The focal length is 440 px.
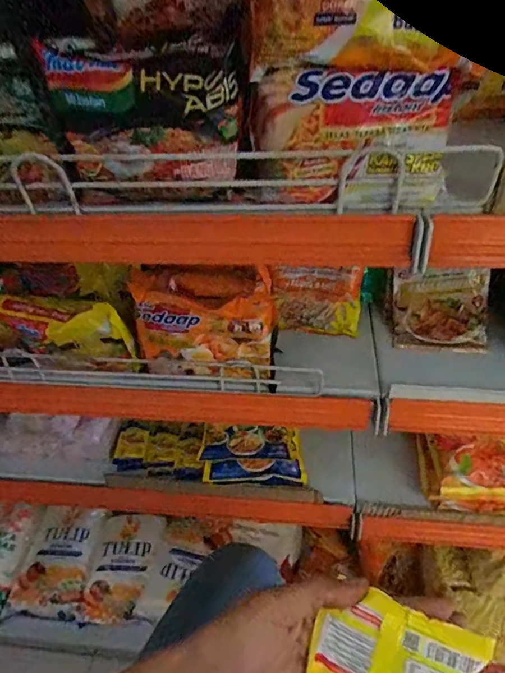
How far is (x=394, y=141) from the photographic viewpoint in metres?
0.280

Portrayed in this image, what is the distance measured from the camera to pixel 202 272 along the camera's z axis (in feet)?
1.499

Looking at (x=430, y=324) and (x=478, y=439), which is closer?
(x=430, y=324)

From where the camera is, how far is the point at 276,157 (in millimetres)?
297

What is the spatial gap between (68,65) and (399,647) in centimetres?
40.9

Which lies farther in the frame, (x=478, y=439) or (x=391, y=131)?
(x=478, y=439)

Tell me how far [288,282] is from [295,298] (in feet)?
0.065

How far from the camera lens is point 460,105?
42.3 cm

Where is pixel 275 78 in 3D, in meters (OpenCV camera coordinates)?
(0.014, -0.161, 0.273)

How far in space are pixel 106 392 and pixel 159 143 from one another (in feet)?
0.967

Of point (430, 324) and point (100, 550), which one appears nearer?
point (430, 324)

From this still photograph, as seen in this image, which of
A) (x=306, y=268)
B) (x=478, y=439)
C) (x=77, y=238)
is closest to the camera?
(x=77, y=238)

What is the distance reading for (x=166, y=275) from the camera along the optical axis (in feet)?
1.448

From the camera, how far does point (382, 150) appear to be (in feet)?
0.928

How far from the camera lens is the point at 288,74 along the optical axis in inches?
10.61

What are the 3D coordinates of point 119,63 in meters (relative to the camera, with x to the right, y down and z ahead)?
(-0.081, -0.167, 0.268)

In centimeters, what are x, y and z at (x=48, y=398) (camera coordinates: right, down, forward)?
(-23.9, 7.3, 51.3)

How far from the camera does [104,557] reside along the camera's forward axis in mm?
924

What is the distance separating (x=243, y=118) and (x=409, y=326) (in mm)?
307

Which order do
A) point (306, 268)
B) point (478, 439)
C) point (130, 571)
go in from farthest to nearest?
point (130, 571) > point (478, 439) > point (306, 268)

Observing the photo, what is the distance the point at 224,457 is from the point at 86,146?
442 mm

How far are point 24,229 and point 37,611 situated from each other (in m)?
0.888

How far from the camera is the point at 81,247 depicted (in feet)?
1.198
